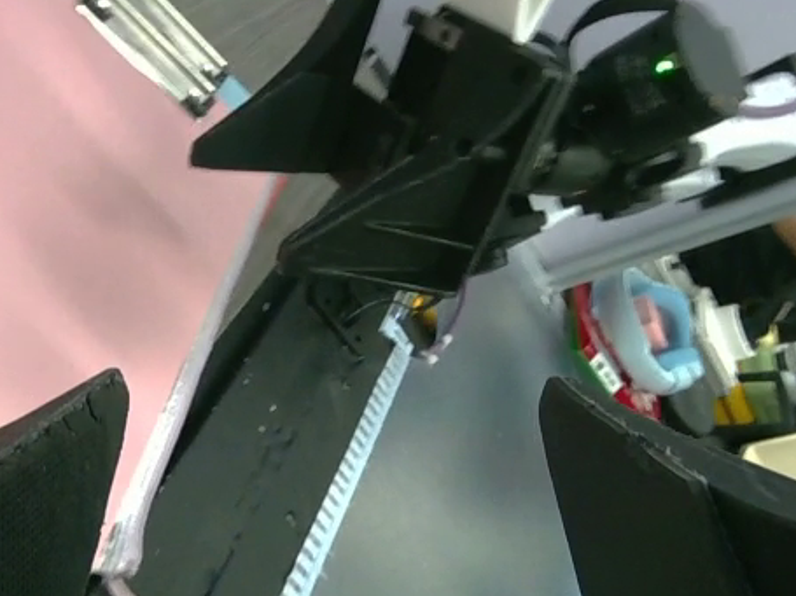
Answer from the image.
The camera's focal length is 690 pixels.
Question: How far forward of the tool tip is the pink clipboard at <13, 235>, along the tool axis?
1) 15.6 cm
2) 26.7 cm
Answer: 1

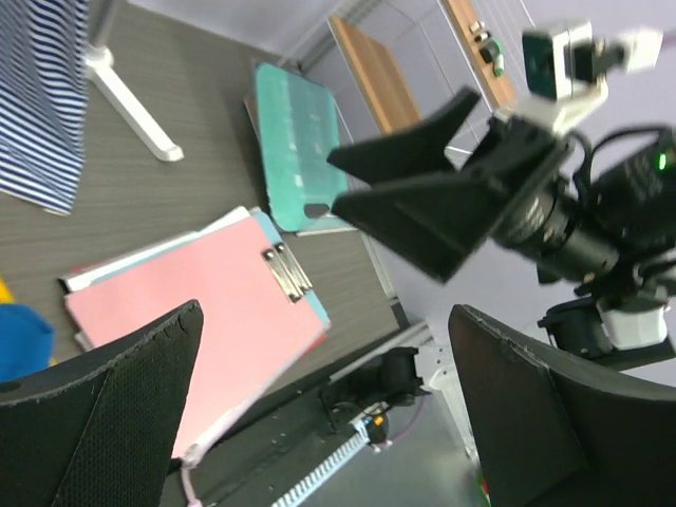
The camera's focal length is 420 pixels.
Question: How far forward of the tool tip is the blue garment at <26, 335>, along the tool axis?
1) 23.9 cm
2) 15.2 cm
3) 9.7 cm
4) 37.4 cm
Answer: 3

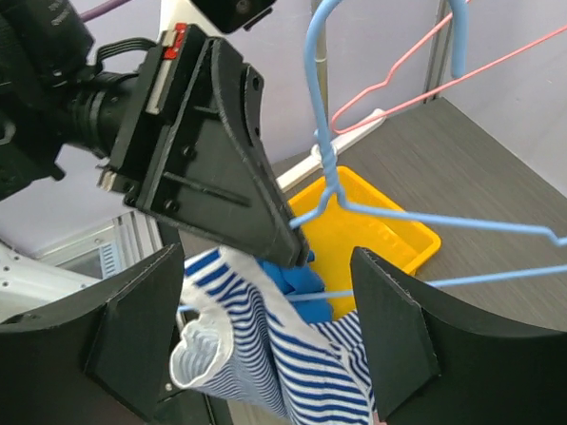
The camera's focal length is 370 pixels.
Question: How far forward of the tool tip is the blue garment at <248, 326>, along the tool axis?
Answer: 1.1 cm

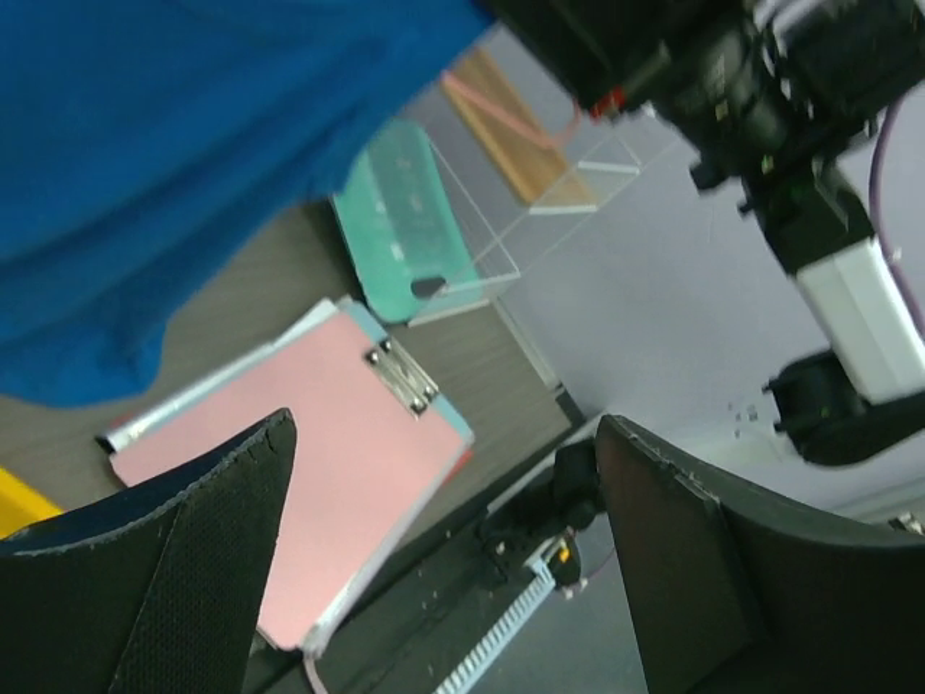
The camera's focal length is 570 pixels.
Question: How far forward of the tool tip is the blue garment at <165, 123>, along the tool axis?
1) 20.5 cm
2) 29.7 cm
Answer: 1

